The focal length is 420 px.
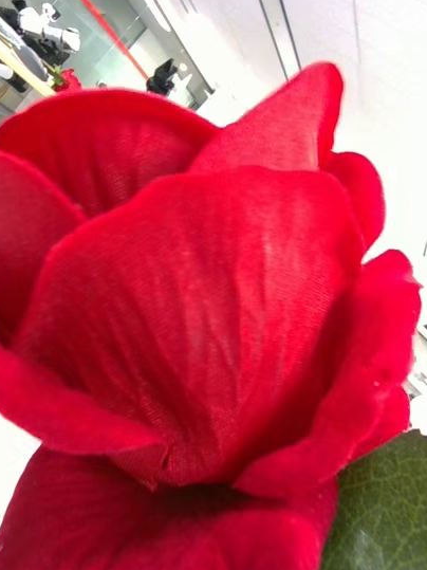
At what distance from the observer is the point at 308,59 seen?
381.8 cm

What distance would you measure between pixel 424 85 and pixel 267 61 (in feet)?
6.844

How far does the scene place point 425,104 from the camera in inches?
117.81

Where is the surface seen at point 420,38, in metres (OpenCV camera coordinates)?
(1.291, -1.541, 2.592)

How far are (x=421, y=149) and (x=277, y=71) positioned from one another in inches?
73.06

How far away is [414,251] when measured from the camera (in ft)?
16.963

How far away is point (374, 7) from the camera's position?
8.895 ft

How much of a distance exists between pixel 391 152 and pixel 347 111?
1.898 ft

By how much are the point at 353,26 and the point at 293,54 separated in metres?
1.042

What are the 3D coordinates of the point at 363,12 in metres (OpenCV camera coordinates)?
(1.010, -1.844, 2.820)

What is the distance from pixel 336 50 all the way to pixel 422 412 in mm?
3845

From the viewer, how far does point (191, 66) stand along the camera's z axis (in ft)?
19.888

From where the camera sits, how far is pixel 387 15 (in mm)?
2665

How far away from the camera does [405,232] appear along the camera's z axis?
495.4 cm

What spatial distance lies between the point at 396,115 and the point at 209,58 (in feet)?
10.678

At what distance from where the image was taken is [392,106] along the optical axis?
3.323 metres

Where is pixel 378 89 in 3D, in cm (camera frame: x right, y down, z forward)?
(131.9, -156.2, 331.1)

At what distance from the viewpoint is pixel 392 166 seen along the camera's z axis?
4.050 meters

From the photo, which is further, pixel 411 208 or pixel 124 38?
pixel 124 38
